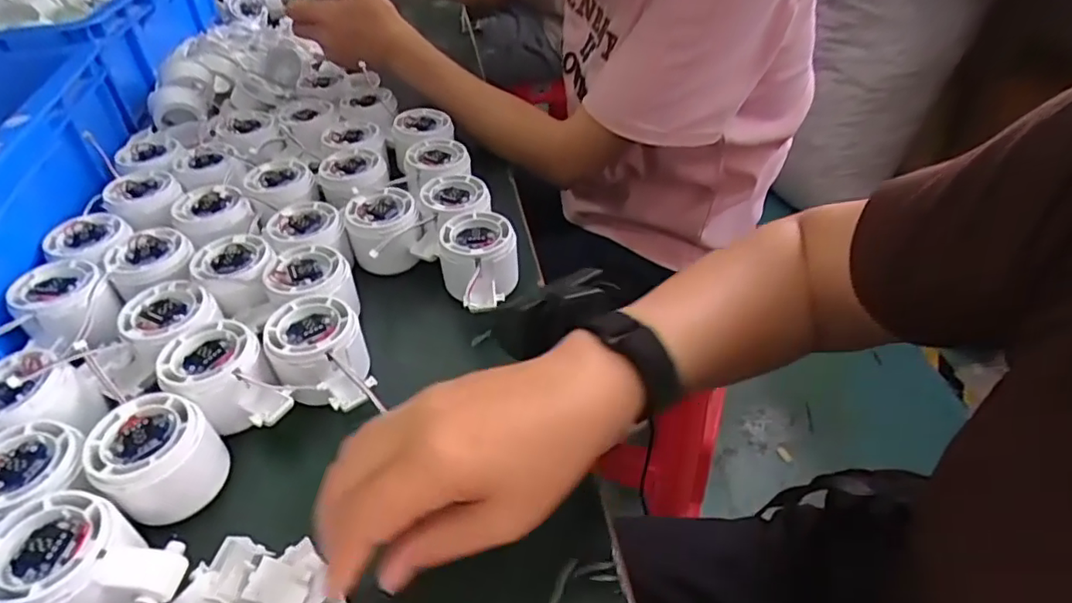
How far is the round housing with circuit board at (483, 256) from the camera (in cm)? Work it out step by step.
Edge pixels: (478, 211), (478, 312)
Real size ≈ 7.6 cm
Size in pixels = 312 − 211 = 101 px
Focal length ≈ 600 px
Distance = focal length × real size / size in pixels = 600 × 7.6 / 101 = 45.1 cm
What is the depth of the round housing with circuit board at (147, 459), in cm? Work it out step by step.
Edge pixels: (93, 486), (201, 409)
Real size ≈ 7.4 cm
Size in pixels = √((201 − 93)² + (486 − 409)²) = 133 px
Distance = focal length × real size / size in pixels = 600 × 7.4 / 133 = 33.4 cm
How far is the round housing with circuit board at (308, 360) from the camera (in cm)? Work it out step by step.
Edge pixels: (264, 352), (369, 353)
Real size ≈ 6.8 cm
Size in pixels = √((369 − 264)² + (353 − 352)²) = 105 px
Distance = focal length × real size / size in pixels = 600 × 6.8 / 105 = 38.9 cm
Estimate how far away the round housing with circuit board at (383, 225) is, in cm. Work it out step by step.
Edge pixels: (382, 188), (381, 275)
Real size ≈ 7.1 cm
Size in pixels = √((382 − 381)² + (275 − 188)²) = 87 px
Distance = focal length × real size / size in pixels = 600 × 7.1 / 87 = 49.0 cm
